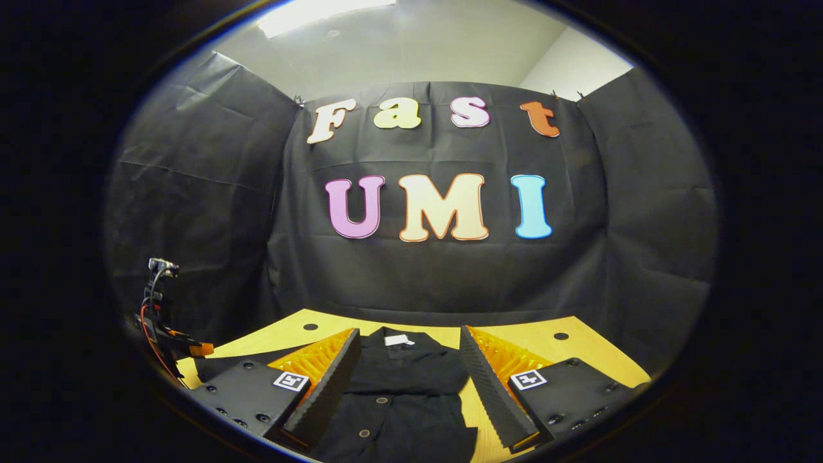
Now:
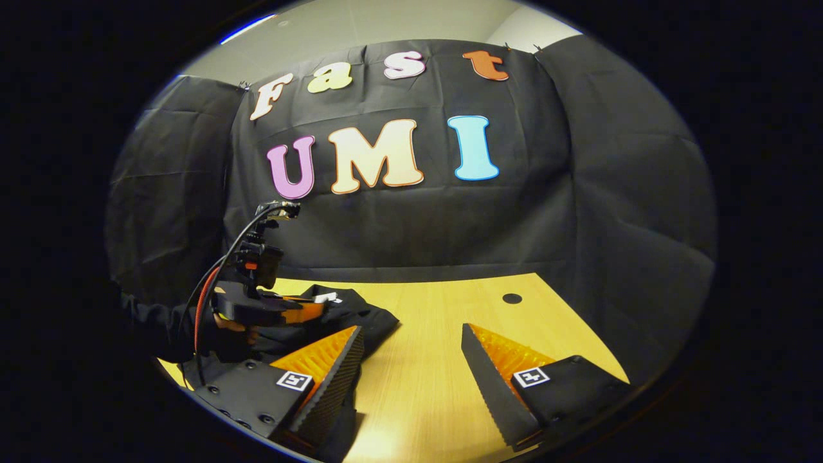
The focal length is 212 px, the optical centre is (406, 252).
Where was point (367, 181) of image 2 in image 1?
[436, 232]
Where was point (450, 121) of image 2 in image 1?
[513, 179]
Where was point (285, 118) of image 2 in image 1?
[349, 150]
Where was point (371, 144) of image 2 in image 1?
[442, 195]
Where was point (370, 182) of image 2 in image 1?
[439, 234]
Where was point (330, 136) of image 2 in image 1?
[401, 180]
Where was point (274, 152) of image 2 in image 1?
[334, 185]
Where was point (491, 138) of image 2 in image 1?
[547, 198]
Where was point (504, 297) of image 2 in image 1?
[555, 335]
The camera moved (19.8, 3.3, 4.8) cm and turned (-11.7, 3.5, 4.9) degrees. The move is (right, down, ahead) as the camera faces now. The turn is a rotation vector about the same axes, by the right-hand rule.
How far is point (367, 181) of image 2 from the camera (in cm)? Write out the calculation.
In image 1: (436, 232)
Lens distortion: too large to triangulate
Depth ≈ 75.9 cm
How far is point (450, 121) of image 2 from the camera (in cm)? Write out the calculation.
In image 1: (513, 179)
Lens distortion: too large to triangulate
Depth ≈ 64.6 cm
